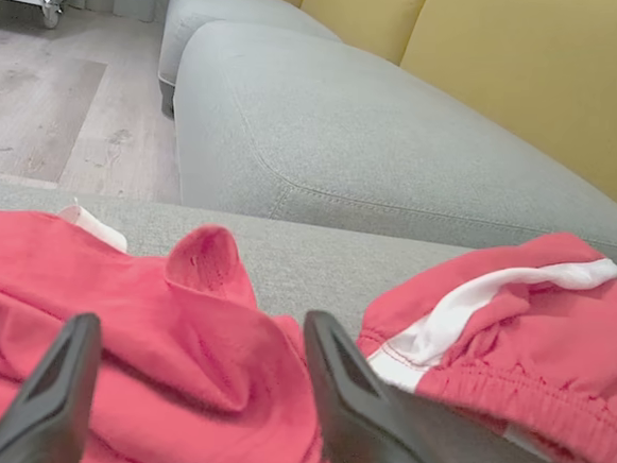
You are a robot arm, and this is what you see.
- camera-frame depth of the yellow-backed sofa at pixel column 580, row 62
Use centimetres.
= 100.8
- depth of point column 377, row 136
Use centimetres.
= 67.8
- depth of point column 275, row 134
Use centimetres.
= 64.7
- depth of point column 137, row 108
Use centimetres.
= 166.4
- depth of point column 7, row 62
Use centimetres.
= 172.7
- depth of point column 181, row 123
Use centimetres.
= 115.3
